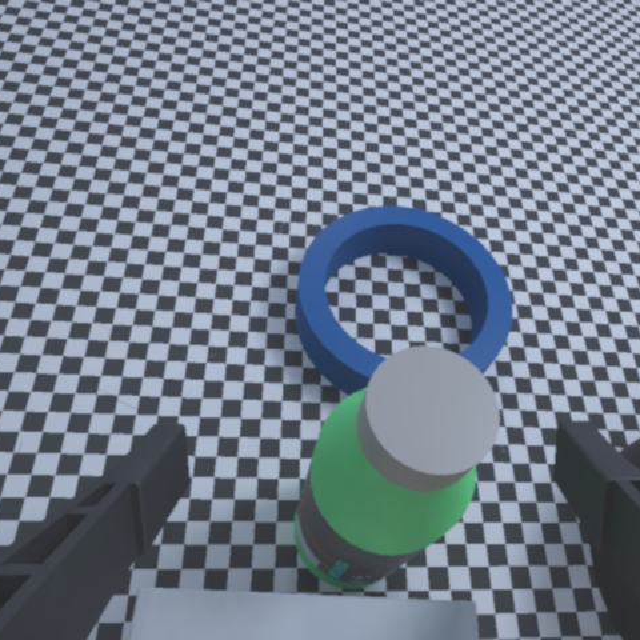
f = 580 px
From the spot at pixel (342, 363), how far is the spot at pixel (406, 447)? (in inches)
4.8
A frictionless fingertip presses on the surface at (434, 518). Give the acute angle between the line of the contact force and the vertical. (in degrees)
69
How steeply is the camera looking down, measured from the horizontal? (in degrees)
58
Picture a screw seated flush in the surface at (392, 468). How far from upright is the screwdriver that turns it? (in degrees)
90
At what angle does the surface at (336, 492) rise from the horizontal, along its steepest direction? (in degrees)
69
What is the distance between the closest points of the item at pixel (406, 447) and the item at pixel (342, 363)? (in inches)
1.2
